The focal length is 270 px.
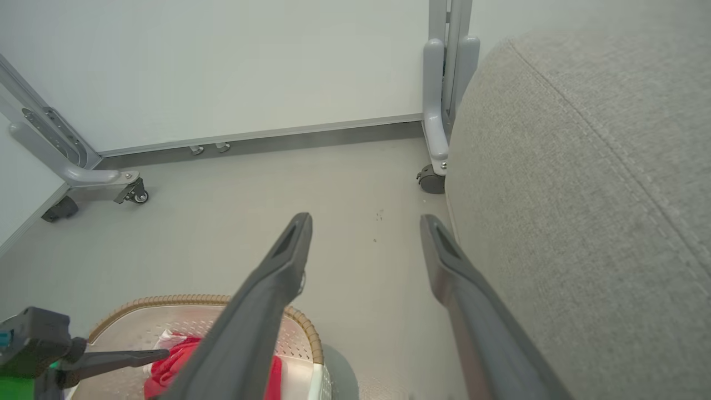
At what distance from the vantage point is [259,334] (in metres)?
0.07

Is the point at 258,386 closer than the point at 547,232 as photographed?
Yes

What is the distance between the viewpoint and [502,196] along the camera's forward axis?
0.701ft

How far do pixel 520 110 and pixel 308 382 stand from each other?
40.5 centimetres

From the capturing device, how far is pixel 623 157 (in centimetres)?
13.9

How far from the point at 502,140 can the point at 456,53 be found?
16.41 inches

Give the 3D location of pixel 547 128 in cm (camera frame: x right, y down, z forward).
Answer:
(13.3, -4.8, 18.5)

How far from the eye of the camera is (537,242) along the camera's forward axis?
0.17 m

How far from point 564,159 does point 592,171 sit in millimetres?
21

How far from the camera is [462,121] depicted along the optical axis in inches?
12.91

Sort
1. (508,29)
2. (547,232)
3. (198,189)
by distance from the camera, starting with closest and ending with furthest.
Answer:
(547,232)
(508,29)
(198,189)

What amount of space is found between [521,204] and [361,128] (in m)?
0.63

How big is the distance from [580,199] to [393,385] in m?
0.33

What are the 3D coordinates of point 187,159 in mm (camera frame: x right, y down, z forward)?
(-512, -120, 820)

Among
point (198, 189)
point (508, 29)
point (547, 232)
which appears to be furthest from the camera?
point (198, 189)

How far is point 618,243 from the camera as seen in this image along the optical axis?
0.13 meters

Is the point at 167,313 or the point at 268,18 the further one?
the point at 268,18

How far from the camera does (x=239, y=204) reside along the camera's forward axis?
0.65 meters

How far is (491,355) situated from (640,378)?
0.342 ft

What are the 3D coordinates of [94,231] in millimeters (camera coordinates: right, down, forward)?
(-666, 84, 669)

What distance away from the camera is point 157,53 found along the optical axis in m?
0.57

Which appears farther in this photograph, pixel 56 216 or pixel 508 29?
pixel 56 216

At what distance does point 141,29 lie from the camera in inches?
21.11
